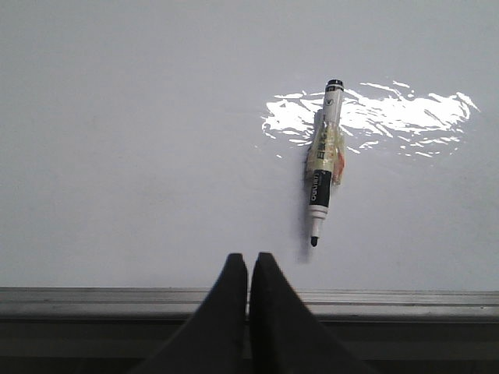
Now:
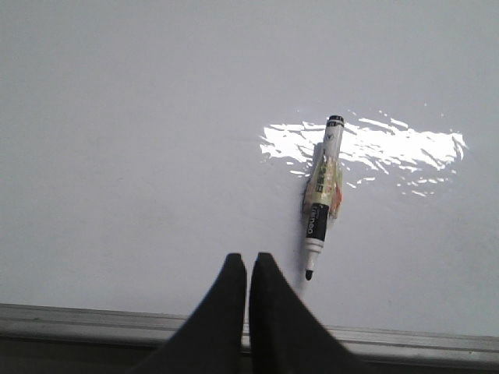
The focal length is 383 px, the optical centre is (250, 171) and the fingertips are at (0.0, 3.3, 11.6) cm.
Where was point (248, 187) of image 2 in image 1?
[248, 159]
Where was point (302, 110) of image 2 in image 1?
[301, 79]
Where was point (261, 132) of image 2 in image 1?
[259, 103]
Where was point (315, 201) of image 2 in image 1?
[317, 168]
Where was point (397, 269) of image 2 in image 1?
[404, 231]
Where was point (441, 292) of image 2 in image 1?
[450, 250]
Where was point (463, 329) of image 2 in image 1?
[474, 285]
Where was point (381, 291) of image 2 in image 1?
[389, 253]
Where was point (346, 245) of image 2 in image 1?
[351, 210]
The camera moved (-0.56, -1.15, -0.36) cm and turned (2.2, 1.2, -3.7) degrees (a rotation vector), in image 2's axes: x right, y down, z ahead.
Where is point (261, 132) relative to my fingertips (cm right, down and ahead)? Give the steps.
In image 1: (259, 103)
Lens distortion: small
Without the rotation = (259, 103) rotated by (-2.2, -1.2, 3.7) degrees = (255, 119)
Shift in y = 119 - 132 = -13 px
Pixels from centre = 119 - 171 = -52 px
Depth = (focal length · move down - pixels from centre · move ahead) / shift = (383 · (-1.15) - (-52) · (-0.36)) / (-13) = (-440.45 - 18.72) / (-13) = -459.17 / (-13) = 35.3 cm
Right of the camera = (x - centre x) · depth / focal length = (261 - 250) · 35.3 / 383 = 1.0 cm
Down from the camera = (y - centre y) · depth / focal length = (132 - 171) · 35.3 / 383 = -3.6 cm
Offset = (right, down, depth) - fingertips = (1.0, -3.6, 35.3) - (0.0, 3.3, 11.6) = (1.0, -6.9, 23.7) cm
Between the fingers? no
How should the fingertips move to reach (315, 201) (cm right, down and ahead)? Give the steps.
In image 1: (317, 168)
Lens distortion: small
Without the rotation = (317, 168) rotated by (-2.2, -1.2, 3.7) degrees = (308, 187)
Shift in y = 187 - 201 = -14 px
Pixels from centre = 187 - 171 = 16 px
Depth = (focal length · move down - pixels from centre · move ahead) / shift = (383 · (-1.15) - 16 · (-0.36)) / (-14) = (-440.45 - (-5.76)) / (-14) = -434.69 / (-14) = 31.0 cm
Right of the camera = (x - centre x) · depth / focal length = (315 - 250) · 31.0 / 383 = 5.3 cm
Down from the camera = (y - centre y) · depth / focal length = (201 - 171) · 31.0 / 383 = 2.4 cm
Offset = (right, down, depth) - fingertips = (5.3, 2.4, 31.0) - (0.0, 3.3, 11.6) = (5.3, -0.9, 19.4) cm
Between the fingers? no
